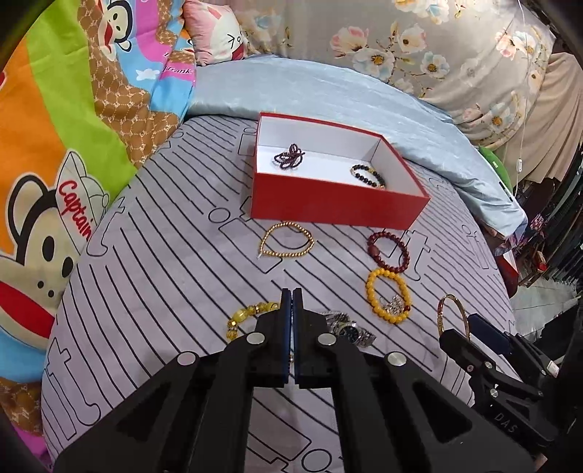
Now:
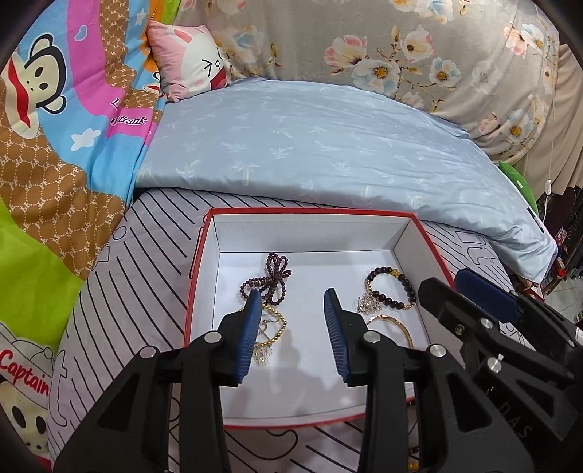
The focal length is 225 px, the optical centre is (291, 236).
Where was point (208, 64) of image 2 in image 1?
[232, 38]
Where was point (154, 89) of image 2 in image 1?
[190, 52]
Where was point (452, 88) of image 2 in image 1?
[440, 78]
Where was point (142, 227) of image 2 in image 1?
[196, 132]
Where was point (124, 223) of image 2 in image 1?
[180, 130]
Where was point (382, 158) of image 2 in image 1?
[368, 115]
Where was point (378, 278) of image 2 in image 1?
[359, 170]
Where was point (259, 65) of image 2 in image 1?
[273, 44]
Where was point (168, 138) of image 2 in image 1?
[209, 86]
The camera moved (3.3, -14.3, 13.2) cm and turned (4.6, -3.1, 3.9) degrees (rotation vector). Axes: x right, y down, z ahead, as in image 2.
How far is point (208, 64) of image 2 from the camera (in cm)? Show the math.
In image 1: (232, 38)
Lens distortion: too large to triangulate
Estimated depth ≈ 60.7 cm
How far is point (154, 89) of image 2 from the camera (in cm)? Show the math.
In image 1: (190, 52)
Lens distortion: too large to triangulate
Estimated depth ≈ 43.6 cm
